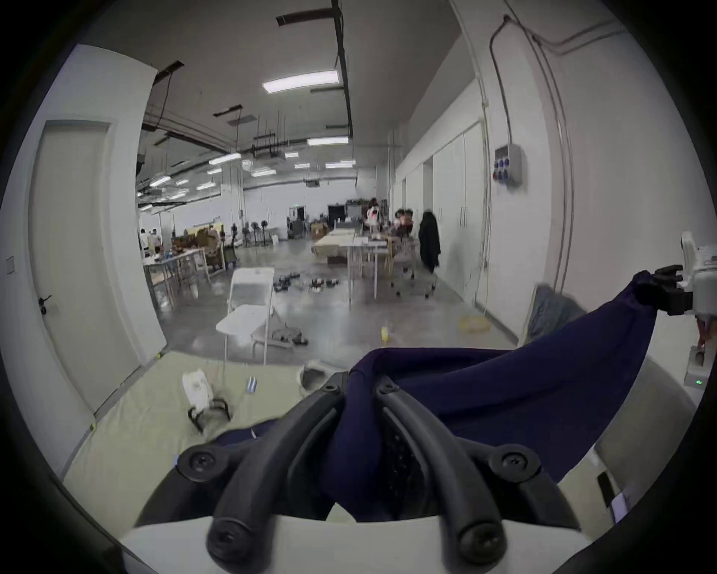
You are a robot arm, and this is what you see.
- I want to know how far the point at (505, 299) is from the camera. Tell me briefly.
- About 1.8 metres.
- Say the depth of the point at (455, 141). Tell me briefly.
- Maybe 2.4 metres.
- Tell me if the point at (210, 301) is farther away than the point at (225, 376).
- Yes
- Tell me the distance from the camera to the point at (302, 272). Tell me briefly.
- That's 4.1 metres.
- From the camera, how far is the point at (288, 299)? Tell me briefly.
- 2.9 metres from the camera.
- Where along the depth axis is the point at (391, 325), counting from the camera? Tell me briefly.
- 2.2 metres or so.
